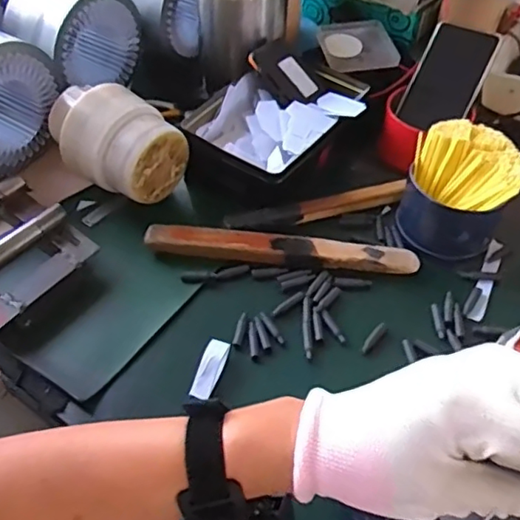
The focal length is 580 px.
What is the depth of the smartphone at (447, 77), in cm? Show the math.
Edge pixels: (469, 29), (417, 131)
Real size across the line of sight ≈ 13.7 cm
Size in pixels = √((469 − 417)² + (131 − 29)²) = 114 px
Distance = focal length × real size / size in pixels = 580 × 13.7 / 114 = 69.7 cm
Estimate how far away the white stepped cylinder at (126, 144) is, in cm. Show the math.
Edge pixels: (55, 100), (183, 176)
Real size across the line of sight ≈ 16.9 cm
Size in pixels = √((183 − 55)² + (176 − 100)²) = 149 px
Distance = focal length × real size / size in pixels = 580 × 16.9 / 149 = 65.8 cm
